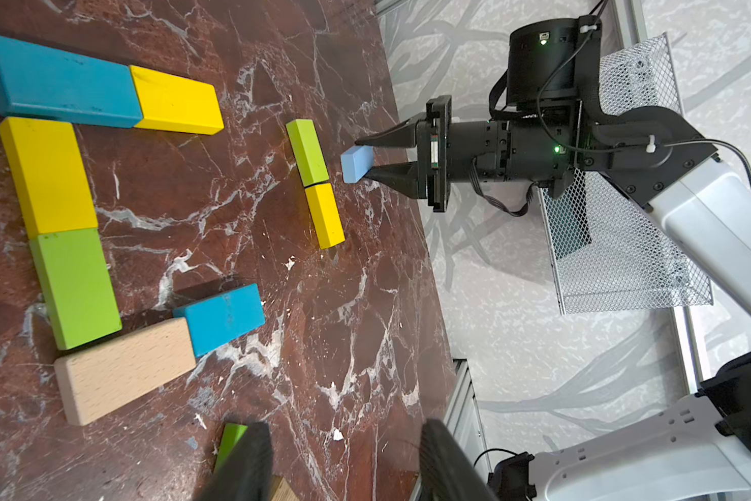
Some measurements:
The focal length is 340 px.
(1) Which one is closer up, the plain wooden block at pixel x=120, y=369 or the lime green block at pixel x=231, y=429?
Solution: The plain wooden block.
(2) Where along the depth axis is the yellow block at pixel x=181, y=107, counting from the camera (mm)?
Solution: 223 mm.
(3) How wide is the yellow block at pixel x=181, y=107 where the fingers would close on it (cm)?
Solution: 3.5 cm.
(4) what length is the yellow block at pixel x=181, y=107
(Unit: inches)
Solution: 2.2 in.
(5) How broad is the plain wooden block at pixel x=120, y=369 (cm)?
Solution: 3.0 cm.
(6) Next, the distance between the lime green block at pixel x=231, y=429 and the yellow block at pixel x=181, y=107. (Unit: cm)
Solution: 19.9 cm.
